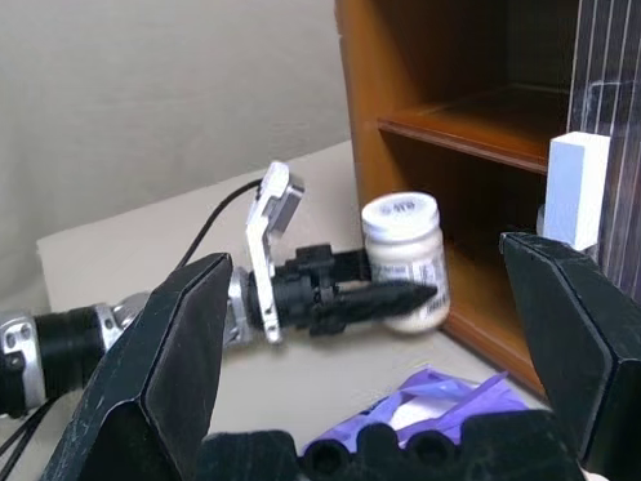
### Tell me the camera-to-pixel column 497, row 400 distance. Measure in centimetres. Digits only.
29.5

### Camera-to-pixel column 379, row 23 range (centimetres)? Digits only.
42.0

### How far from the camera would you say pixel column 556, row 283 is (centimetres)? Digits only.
8.5

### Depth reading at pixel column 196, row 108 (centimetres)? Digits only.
84.2

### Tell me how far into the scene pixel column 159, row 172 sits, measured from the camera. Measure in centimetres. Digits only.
85.1

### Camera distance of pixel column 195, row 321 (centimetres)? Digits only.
8.7

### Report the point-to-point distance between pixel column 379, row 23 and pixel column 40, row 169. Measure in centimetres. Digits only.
59.8

